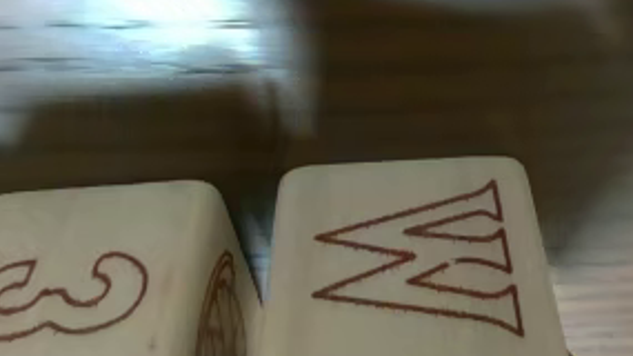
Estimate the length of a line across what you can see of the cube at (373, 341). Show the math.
Real size: about 2.8 cm
Opposite edges: (262, 347), (559, 332)
Size in the image = sqrt((559 - 262)^2 + (347 - 332)^2) = 297 px
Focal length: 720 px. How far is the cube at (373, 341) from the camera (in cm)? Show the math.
Distance from the camera = focal length * real size / size in the image = 720 * 2.8 / 297 = 6.8 cm
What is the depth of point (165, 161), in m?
0.087
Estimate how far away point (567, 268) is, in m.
0.102
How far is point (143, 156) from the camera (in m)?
0.086
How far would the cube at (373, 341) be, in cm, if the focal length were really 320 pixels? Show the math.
Distance from the camera = focal length * real size / size in the image = 320 * 2.8 / 297 = 3.0 cm
